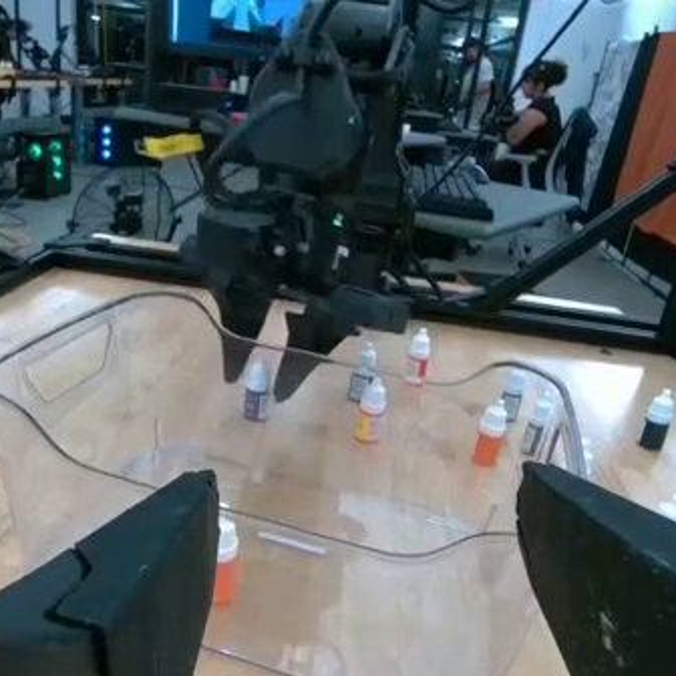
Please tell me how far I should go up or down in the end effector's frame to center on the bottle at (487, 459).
6.6 inches down
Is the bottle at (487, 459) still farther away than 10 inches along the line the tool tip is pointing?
yes
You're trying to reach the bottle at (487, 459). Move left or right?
right
